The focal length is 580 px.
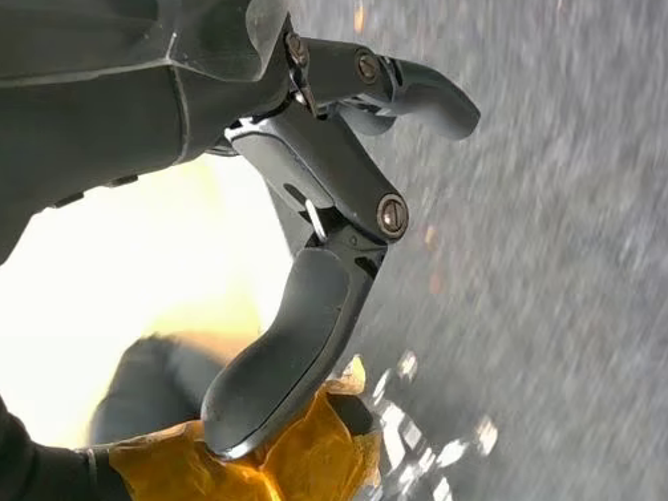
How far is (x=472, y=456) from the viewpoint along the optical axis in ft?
2.706

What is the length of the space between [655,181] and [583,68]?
128 millimetres

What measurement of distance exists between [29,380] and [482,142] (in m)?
0.919

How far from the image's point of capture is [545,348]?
2.168 ft

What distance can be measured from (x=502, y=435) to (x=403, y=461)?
20.3cm

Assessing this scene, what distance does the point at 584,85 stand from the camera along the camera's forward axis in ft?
1.785

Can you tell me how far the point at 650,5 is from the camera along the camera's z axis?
476mm

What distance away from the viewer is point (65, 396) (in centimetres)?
110.2

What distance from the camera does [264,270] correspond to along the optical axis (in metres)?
1.254

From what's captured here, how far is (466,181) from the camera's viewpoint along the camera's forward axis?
2.337 ft

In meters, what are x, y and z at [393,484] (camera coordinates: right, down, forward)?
(0.096, 0.373, 0.897)

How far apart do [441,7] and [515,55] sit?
128 millimetres

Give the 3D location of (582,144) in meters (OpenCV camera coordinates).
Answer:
(0.247, -0.105, 0.561)

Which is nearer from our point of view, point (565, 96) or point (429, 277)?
point (565, 96)

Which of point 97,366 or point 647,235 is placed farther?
point 97,366

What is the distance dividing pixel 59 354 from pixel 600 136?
1.010m

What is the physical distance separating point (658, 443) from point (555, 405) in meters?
0.126

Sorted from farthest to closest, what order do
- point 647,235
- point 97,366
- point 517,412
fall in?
point 97,366 → point 517,412 → point 647,235

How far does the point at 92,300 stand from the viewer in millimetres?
1155

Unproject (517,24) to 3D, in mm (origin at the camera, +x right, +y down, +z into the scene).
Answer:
(191, -234, 597)

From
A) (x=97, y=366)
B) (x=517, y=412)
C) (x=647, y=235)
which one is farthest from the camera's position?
(x=97, y=366)

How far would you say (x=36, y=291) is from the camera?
3.641 ft

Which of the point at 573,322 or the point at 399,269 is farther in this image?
the point at 399,269
